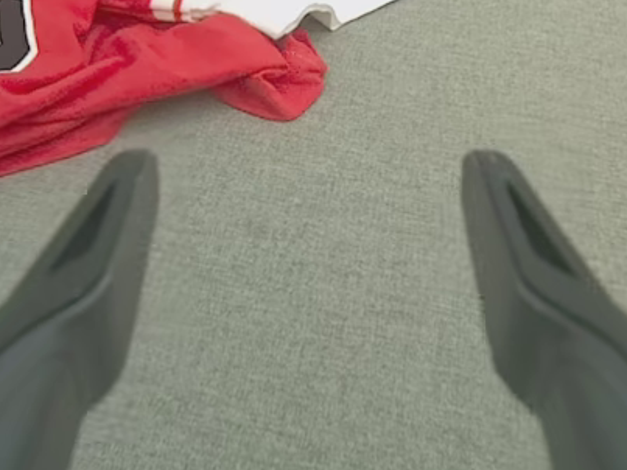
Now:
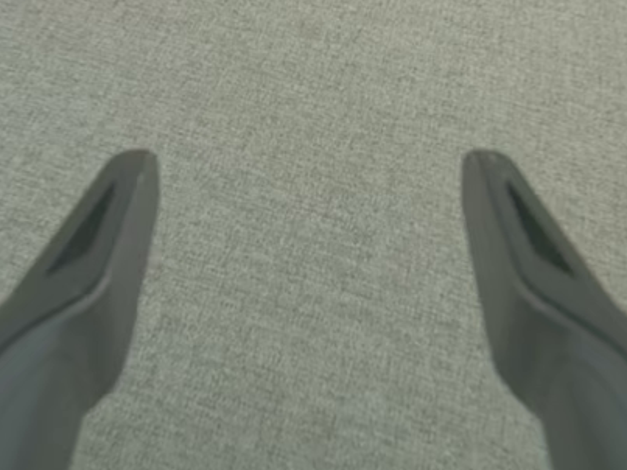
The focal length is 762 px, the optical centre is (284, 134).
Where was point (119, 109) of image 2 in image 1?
hidden
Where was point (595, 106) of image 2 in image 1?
hidden
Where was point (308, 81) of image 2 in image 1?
[258, 285]
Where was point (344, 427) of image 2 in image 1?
out of view
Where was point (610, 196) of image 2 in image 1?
hidden
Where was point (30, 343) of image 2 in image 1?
on the gripper
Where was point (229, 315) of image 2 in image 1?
out of view
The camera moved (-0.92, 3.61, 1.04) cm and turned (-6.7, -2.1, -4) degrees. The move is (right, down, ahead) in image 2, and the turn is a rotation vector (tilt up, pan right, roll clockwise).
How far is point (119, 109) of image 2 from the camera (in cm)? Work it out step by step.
Same point in image 1: hidden, so can't triangulate
Depth ≈ 22.9 cm
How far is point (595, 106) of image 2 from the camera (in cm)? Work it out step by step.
Same point in image 1: hidden, so can't triangulate
Depth ≈ 24.1 cm
